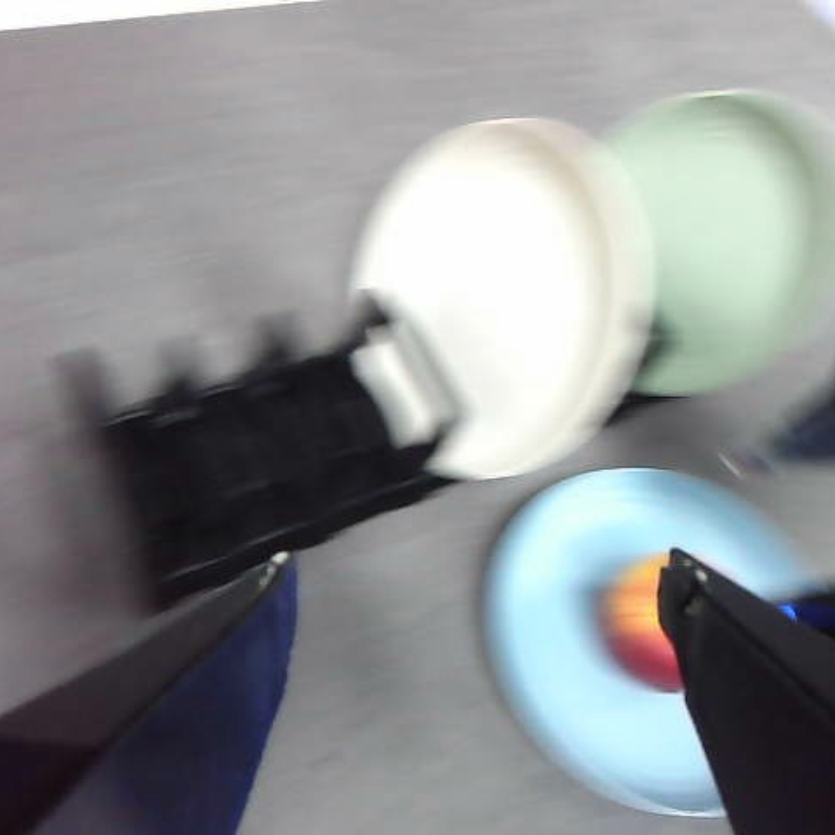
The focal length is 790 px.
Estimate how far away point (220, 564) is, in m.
0.419
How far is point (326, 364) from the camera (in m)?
0.505
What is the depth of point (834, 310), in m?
0.675
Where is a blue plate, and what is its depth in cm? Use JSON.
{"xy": [547, 594], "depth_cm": 46.5}
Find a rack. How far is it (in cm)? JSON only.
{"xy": [261, 460], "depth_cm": 45.7}
